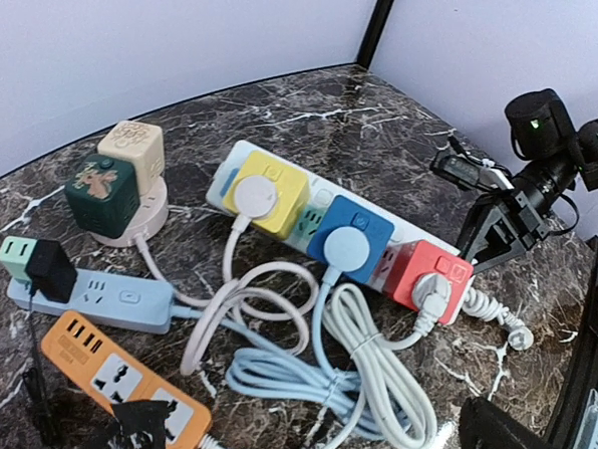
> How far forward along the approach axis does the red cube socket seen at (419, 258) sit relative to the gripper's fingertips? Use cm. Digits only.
19.5
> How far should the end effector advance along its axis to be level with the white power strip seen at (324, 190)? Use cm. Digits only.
25.4
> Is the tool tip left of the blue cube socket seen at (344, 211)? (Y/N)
Y
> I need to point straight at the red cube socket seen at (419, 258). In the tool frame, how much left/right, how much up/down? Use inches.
right: 3.5, down: 1.7
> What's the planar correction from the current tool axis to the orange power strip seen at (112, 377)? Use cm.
left: 14.5, down: 8.4
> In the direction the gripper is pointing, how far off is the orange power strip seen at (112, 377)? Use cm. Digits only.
8.5
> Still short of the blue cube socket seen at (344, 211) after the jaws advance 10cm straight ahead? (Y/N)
Y
